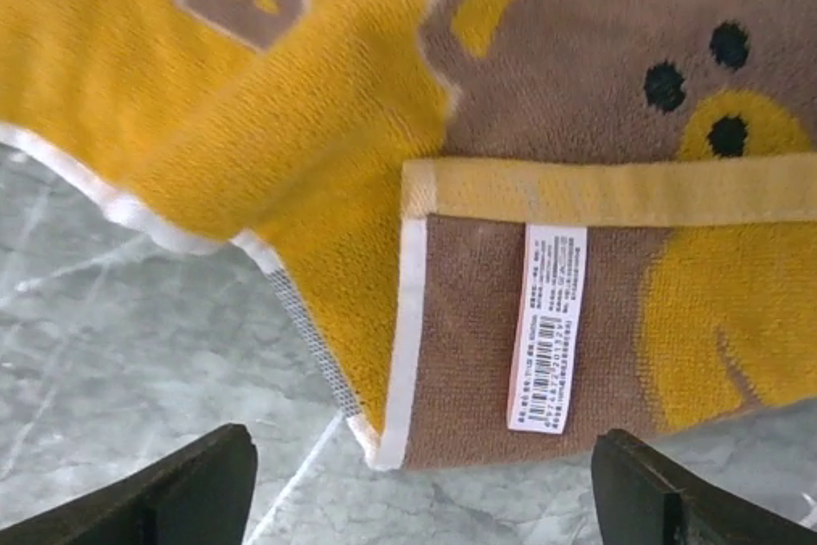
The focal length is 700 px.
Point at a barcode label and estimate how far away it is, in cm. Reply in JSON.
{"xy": [558, 244], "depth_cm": 17.5}
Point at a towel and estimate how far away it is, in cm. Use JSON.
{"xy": [648, 203], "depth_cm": 17.4}
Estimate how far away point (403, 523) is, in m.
0.208
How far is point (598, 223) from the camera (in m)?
0.175
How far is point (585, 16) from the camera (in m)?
0.168
